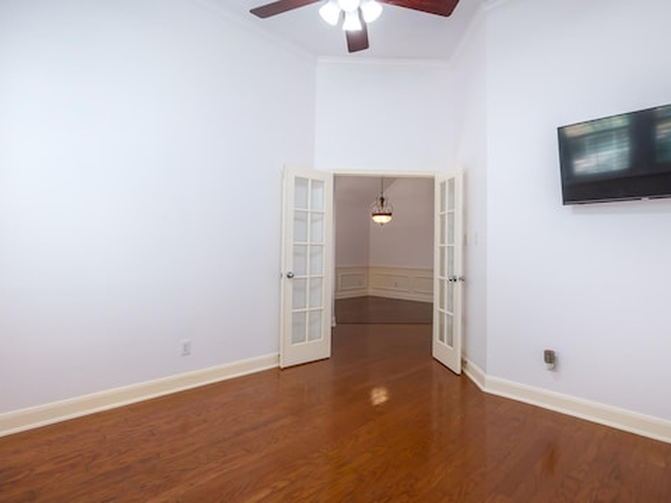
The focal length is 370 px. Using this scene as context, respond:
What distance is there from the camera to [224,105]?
3431mm

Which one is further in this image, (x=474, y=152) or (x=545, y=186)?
(x=474, y=152)

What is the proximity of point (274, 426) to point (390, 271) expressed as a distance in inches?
263

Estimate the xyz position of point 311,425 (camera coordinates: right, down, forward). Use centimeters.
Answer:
(-16, 118, 251)

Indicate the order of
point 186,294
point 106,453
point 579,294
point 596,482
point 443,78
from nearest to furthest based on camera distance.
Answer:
point 596,482, point 106,453, point 579,294, point 186,294, point 443,78

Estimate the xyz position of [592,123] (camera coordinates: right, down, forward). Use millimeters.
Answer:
(1745, -869, 2419)

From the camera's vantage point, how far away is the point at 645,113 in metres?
2.18

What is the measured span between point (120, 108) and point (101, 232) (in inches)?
37.4

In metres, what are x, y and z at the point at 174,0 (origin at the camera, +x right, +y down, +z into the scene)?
(-1.32, -2.07, 3.11)

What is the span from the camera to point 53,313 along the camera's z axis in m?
2.58

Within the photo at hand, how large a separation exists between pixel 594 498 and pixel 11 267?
3.55 meters

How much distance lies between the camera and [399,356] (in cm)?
408

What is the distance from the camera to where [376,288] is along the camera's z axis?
9.16 metres

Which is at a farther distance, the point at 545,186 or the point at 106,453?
the point at 545,186

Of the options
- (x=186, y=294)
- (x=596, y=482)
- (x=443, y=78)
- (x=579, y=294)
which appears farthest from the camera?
(x=443, y=78)

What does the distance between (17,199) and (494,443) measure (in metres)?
3.37

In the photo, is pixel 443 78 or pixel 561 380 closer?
pixel 561 380

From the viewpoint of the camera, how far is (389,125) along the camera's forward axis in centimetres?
402

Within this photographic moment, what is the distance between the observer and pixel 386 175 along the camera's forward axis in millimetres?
4016

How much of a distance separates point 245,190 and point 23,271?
174cm

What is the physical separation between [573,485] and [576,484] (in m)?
0.02

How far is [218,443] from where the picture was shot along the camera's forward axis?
2287mm

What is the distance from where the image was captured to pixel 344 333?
17.3 feet
